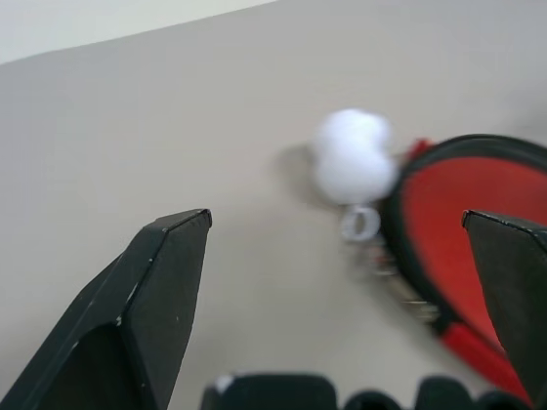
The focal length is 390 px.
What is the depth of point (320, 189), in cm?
25.8
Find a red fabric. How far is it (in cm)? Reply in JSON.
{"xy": [459, 338], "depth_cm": 18.3}
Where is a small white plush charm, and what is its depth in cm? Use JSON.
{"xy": [356, 168], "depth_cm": 23.9}
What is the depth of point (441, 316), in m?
0.191
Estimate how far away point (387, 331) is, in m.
0.202
